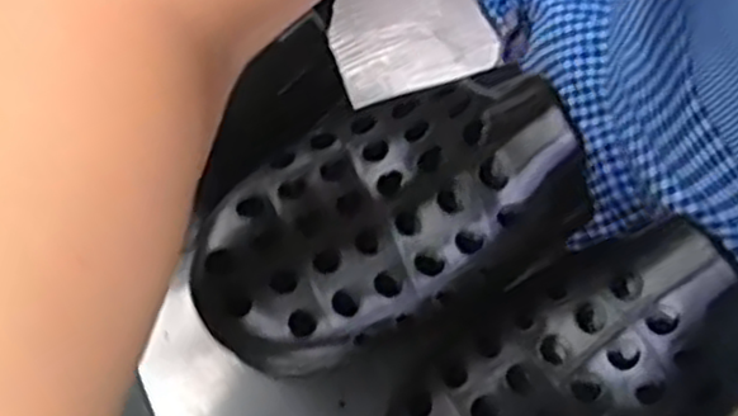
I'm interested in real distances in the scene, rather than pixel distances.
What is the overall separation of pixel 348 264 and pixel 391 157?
0.122 ft

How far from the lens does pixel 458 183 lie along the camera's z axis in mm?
268

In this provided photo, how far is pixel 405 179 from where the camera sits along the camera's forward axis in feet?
0.910

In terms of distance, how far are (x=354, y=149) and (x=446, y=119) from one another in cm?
3.2

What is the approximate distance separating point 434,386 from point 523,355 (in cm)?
2.9

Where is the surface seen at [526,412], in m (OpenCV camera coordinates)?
(0.047, 0.062, 0.272)

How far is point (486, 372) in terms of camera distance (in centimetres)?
27.6

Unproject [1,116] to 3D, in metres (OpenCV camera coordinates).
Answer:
(-0.080, -0.020, 0.194)

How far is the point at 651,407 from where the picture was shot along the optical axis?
27.4cm

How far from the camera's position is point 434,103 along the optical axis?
11.33 inches

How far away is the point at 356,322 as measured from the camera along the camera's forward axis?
275mm

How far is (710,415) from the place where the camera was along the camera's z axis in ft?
0.935

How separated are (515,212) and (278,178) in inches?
3.07

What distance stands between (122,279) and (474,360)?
0.119 meters

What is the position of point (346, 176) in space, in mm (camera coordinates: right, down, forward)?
(-7, -10, 285)

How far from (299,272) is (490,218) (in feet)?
0.194

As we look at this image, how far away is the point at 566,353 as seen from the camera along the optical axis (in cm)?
27.3

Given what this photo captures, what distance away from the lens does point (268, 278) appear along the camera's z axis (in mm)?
273
